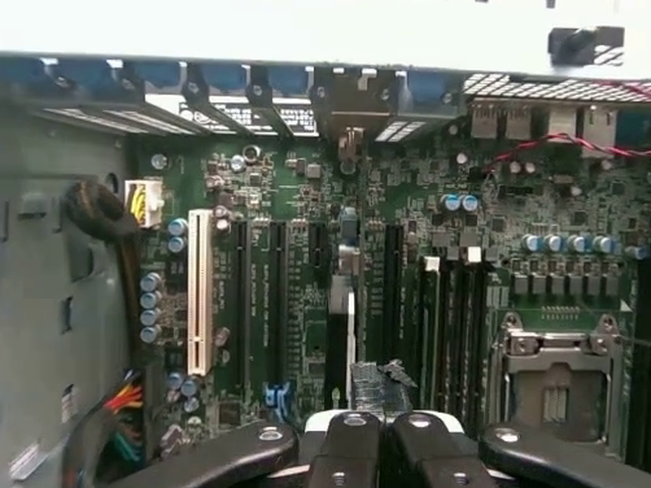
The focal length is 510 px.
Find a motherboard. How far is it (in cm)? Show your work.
Position in the image: (461, 255)
Endpoints: (143, 277), (635, 278)
Size in the image = √((635 − 143)² + (278 − 277)²) = 492 px
True size ≈ 27.0 cm
Depth = focal length × true size ÷ size in the image = 510 × 27.0 ÷ 492 = 28.0 cm
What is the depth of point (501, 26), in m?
0.125
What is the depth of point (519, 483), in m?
0.095
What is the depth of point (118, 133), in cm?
24.8
